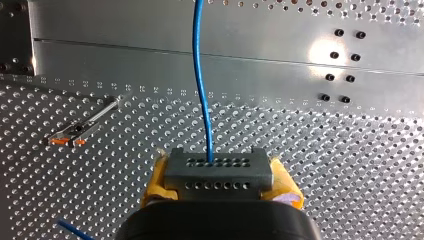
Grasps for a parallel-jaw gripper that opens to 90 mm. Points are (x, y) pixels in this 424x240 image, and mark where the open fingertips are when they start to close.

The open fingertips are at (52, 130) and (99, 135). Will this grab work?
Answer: Yes

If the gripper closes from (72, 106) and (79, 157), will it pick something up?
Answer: Yes

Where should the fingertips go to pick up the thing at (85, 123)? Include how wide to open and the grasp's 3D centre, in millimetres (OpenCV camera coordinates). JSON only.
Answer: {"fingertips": [[75, 118], [77, 146]], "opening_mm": 32, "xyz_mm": [-144, 5, 317]}

